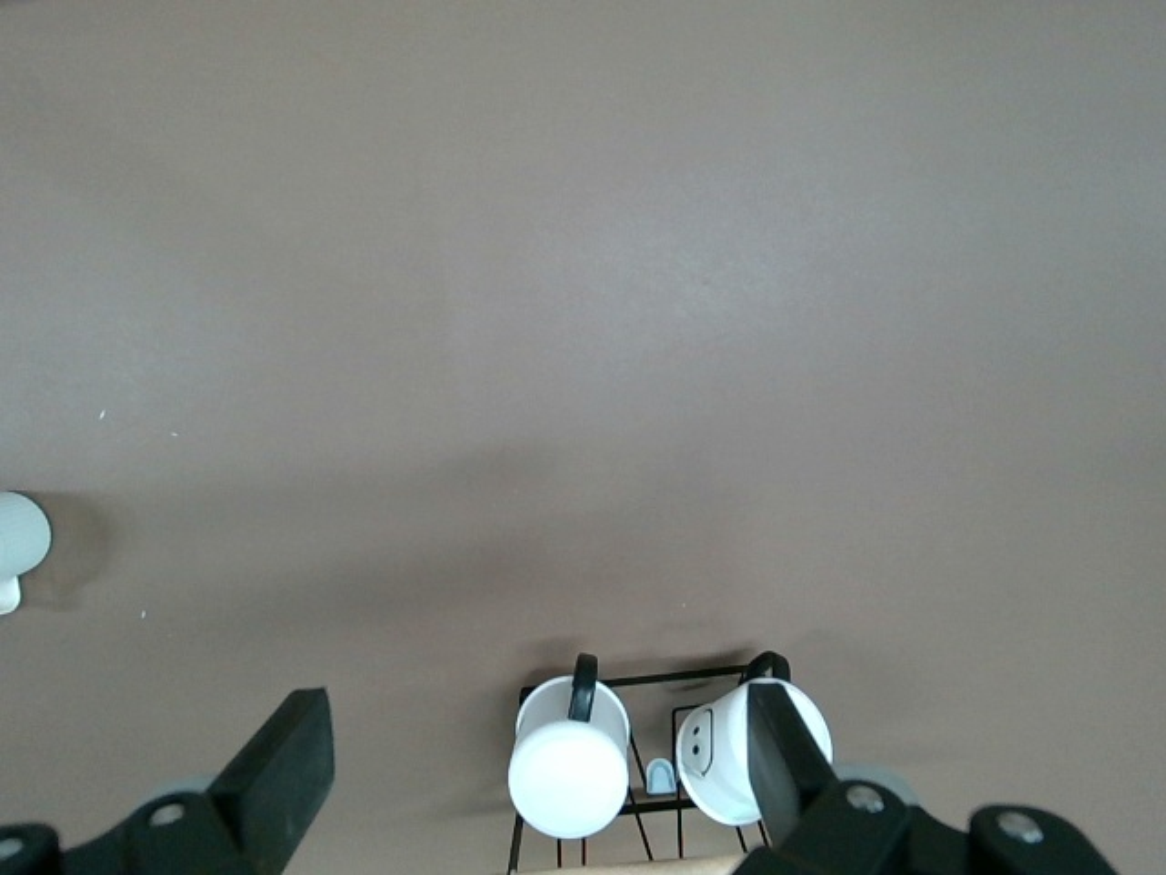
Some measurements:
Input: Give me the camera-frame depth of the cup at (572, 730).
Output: Around 19.8 in
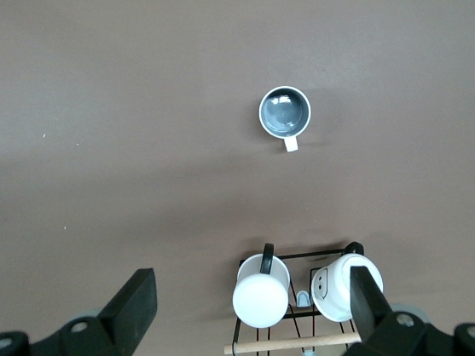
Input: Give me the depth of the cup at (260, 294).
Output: Around 19.9 in
